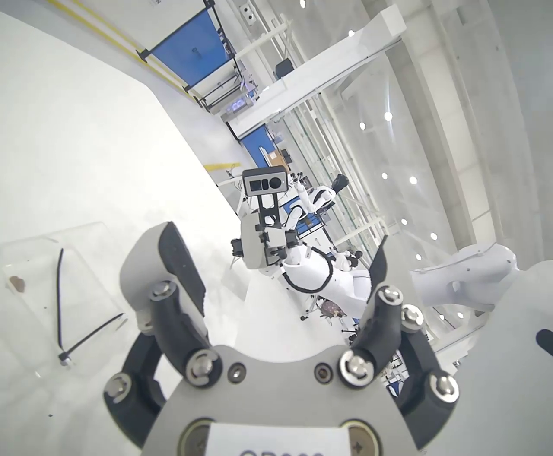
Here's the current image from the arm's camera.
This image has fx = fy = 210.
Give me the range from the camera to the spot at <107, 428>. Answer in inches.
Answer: 5.6 inches
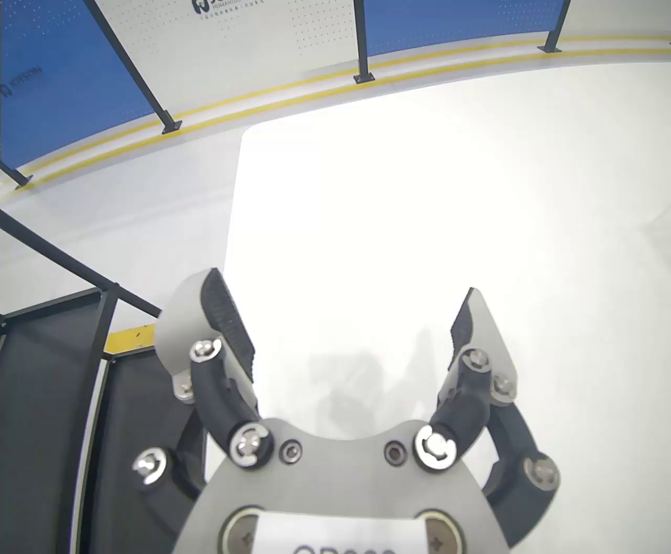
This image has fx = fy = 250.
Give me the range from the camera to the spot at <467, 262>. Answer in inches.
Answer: 8.3 inches
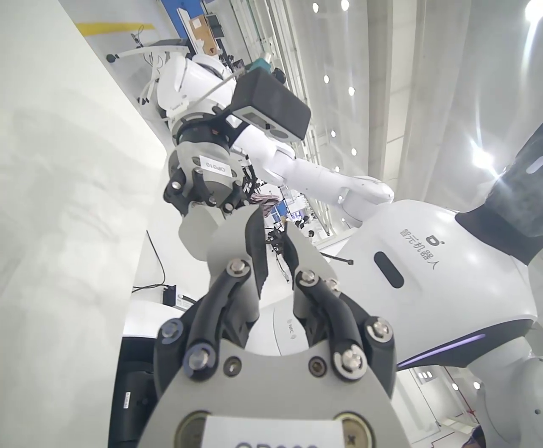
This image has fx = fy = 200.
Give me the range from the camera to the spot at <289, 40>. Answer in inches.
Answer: 186.3 inches
